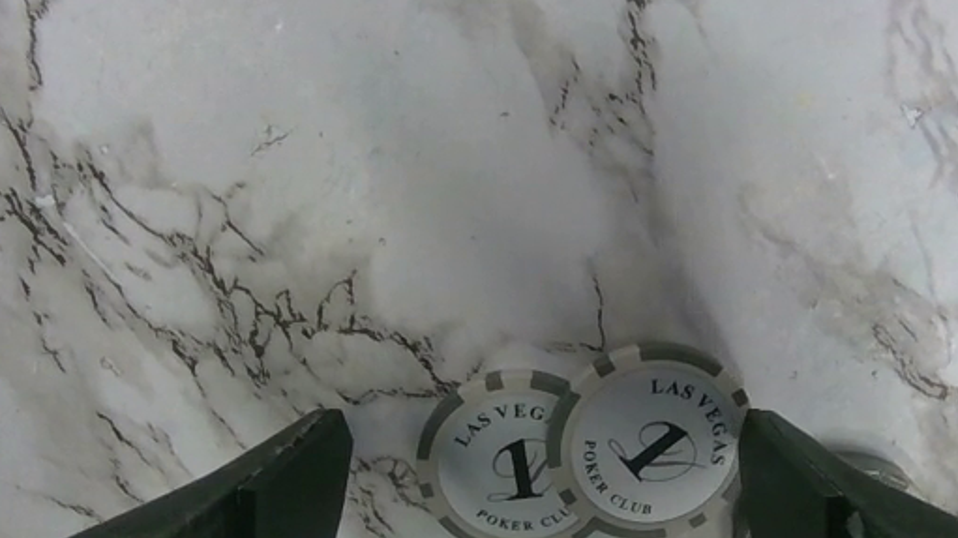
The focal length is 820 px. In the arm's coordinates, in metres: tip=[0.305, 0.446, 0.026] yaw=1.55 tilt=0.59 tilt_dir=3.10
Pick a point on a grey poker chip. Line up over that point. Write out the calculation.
Grey poker chip: at (492, 497)
Where the gripper would land: (548, 412)
Error right in the picture ~ -0.012 m
Error up in the picture ~ -0.019 m
Picture right, in the arm's axes = (cos(yaw), sin(yaw)) = (cos(1.55), sin(1.55)) = (0.021, 1.000)
Picture up, in the arm's axes = (-sin(yaw), cos(yaw)) = (-1.000, 0.021)
Move = error right * picture right + error up * picture up = -0.012 * (0.021, 1.000) + (-0.019) * (-1.000, 0.021) = (0.019, -0.012) m
New position = tip + move = (0.305, 0.446) + (0.019, -0.012) = (0.324, 0.434) m
Length of the move = sqrt(0.019**2 + (-0.012)**2) = 0.022 m
Lined up before moving (within 0.02 m)? 0.022 >= 0.02, so no
